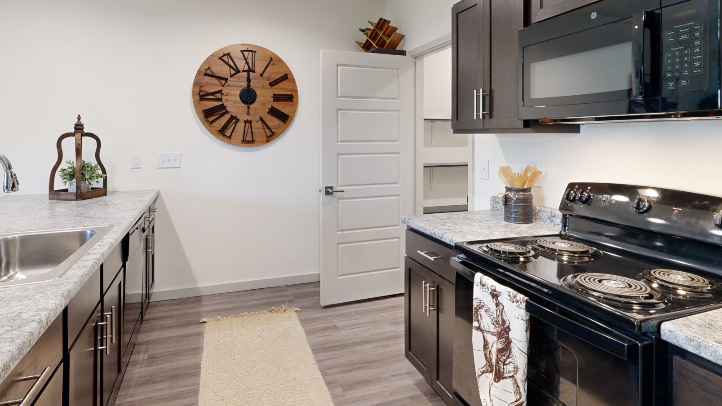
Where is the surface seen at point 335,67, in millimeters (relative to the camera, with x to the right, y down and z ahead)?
(-195, -1015, 3191)

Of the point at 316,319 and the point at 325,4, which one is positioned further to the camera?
the point at 325,4

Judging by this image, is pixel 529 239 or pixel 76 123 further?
pixel 76 123

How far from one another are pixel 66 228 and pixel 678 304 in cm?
214

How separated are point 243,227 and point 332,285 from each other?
944 millimetres

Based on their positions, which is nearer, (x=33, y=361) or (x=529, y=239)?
(x=33, y=361)

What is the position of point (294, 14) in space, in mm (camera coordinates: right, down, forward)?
(-566, -1604, 3608)

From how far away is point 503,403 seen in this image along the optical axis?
1.31m

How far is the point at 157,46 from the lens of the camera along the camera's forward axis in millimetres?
3234

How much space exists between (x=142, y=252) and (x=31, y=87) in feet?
4.72

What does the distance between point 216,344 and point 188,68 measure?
2.11 metres

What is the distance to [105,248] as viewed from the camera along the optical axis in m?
1.47

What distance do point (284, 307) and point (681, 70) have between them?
9.11 feet

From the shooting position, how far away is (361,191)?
132 inches

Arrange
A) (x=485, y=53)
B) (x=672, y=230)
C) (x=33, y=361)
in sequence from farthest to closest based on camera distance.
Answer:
(x=485, y=53), (x=672, y=230), (x=33, y=361)

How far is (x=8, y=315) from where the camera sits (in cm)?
90

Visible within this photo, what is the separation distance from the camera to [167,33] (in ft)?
10.7

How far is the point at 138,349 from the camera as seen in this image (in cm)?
257

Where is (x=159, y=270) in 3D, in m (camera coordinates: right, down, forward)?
(-1.62, 0.54, 3.40)

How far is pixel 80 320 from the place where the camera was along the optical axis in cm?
128

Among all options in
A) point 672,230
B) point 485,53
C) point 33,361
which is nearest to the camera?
point 33,361

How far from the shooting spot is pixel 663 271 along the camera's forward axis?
130 cm

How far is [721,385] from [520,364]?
48cm
